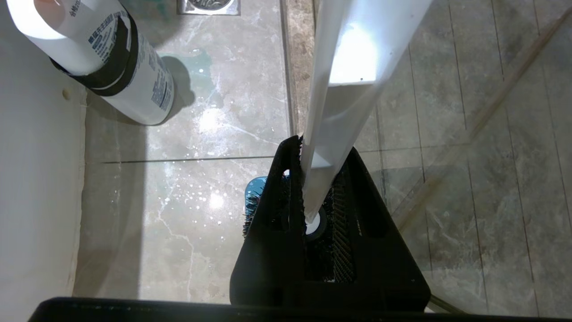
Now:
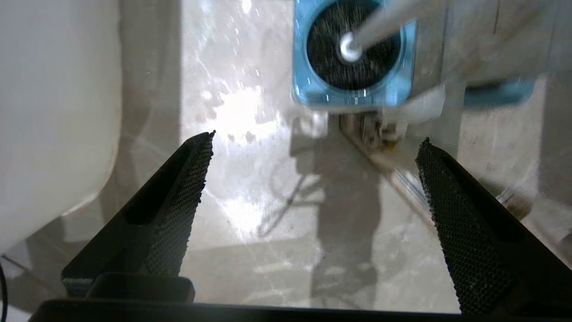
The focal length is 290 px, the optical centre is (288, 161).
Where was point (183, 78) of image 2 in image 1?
[144, 236]
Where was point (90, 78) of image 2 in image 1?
[45, 249]
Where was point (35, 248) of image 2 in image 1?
out of view
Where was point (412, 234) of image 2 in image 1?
out of view
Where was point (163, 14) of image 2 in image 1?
[128, 180]
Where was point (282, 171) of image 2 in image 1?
out of view
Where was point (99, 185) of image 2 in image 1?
out of view
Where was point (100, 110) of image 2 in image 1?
[51, 279]
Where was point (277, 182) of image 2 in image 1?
out of view
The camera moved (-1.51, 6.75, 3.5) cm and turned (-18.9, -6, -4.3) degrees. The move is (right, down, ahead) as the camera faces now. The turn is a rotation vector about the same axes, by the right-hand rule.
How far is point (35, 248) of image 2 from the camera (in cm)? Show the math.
Match in image 1: out of view, so can't triangulate
Depth ≈ 47.8 cm
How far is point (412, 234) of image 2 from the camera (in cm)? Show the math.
Match in image 1: out of view, so can't triangulate
Depth ≈ 46.1 cm
